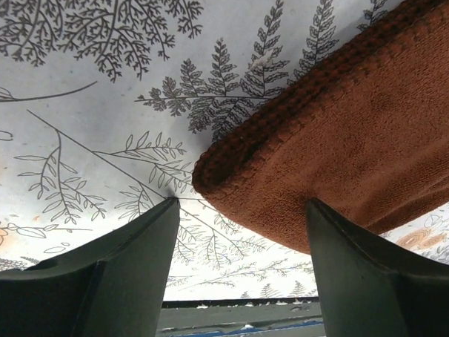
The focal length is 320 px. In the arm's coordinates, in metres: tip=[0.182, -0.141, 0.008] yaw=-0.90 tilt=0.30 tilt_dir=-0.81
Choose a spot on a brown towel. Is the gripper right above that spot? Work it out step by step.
Brown towel: at (424, 107)
Going straight down, the gripper lands at: (241, 204)
Error right in the image ≈ 0.081 m
Error up in the image ≈ 0.039 m
Image right, in the arm's axes = (cos(yaw), sin(yaw)) = (cos(-0.90), sin(-0.90)) = (0.622, -0.783)
Image up, in the arm's axes = (-sin(yaw), cos(yaw)) = (0.783, 0.622)
Move = error right · image right + error up · image up = 0.081 · (0.622, -0.783) + 0.039 · (0.783, 0.622) = (0.081, -0.039) m
Target = tip + move = (0.182, -0.141) + (0.081, -0.039) = (0.263, -0.180) m
Distance to move = √(0.081² + (-0.039)²) = 0.090 m
Lined up (within 0.02 m)? 0.090 ≥ 0.02, so no
